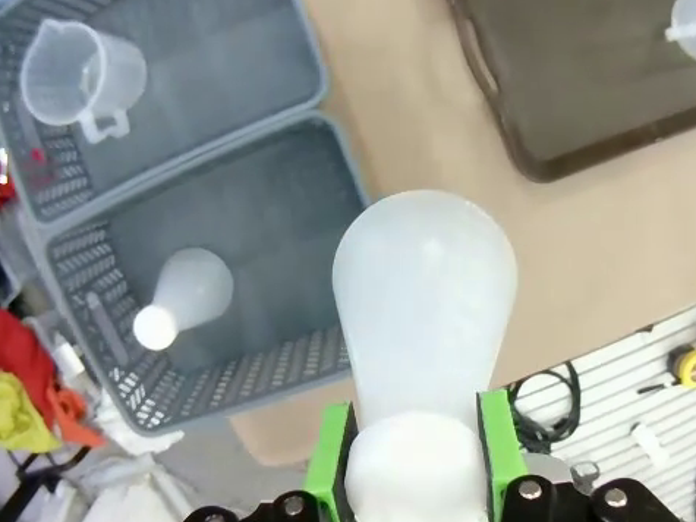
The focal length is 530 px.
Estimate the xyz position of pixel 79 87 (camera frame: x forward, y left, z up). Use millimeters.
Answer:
(508, 292, 190)

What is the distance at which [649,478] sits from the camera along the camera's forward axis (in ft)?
2.577

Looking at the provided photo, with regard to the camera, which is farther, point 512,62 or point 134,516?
point 134,516

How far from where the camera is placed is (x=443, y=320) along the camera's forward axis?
0.167m

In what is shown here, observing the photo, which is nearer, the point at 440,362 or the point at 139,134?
the point at 440,362

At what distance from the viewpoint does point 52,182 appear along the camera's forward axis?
0.478 m

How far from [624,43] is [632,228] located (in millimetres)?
208

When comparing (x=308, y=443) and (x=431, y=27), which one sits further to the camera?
(x=308, y=443)

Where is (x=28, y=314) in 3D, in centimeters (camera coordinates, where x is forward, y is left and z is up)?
(151.0, 104.0, -16.2)

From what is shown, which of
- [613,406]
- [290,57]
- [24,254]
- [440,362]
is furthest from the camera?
[24,254]

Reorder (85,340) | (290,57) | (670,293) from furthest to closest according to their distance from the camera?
(670,293) → (290,57) → (85,340)

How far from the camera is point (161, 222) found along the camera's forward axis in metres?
0.561

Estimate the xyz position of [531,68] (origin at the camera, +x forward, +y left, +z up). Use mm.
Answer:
(505, -187, 202)

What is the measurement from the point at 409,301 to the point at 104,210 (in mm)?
361

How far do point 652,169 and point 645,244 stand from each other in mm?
87

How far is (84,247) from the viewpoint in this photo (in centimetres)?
51.4

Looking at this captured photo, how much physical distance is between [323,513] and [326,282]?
0.465m

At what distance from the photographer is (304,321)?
0.584 meters

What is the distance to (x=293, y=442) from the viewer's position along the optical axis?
636 millimetres

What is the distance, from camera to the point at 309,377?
0.478m

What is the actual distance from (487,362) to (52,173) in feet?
1.599

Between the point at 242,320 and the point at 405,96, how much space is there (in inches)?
11.77

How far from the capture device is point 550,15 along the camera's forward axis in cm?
48.9
